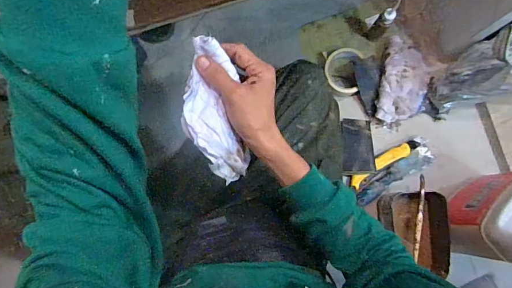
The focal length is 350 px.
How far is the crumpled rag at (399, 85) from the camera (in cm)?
74.7
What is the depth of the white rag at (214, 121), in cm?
43.7
